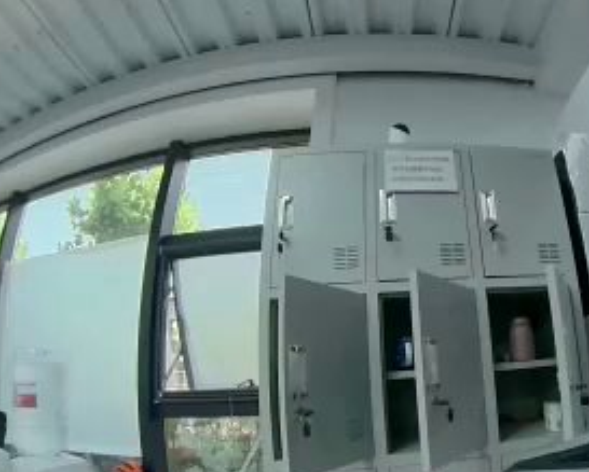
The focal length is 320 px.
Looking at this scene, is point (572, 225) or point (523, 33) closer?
point (572, 225)

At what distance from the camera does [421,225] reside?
2.926ft

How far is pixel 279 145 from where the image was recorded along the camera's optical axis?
2206 mm

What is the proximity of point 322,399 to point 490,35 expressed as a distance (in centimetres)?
209.4

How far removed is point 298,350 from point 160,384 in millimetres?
1453

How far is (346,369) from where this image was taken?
2.411ft

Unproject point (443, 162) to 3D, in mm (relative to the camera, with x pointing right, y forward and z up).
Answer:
(436, 959, 247)

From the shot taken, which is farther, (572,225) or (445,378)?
(572,225)

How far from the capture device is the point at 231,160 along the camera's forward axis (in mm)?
2319

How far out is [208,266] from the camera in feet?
6.730

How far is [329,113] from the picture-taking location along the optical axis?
1765 mm

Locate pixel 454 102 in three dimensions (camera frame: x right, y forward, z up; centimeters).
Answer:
(78.5, 163.5, 76.9)

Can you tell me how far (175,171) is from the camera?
89.51 inches

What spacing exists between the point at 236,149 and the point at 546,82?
1.920 m

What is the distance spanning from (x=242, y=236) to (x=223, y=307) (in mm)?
405

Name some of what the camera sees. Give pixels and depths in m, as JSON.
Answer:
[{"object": "pink bottle", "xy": [518, 343], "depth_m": 0.745}]

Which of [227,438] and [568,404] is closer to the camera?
[568,404]

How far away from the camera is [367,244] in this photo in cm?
91.3
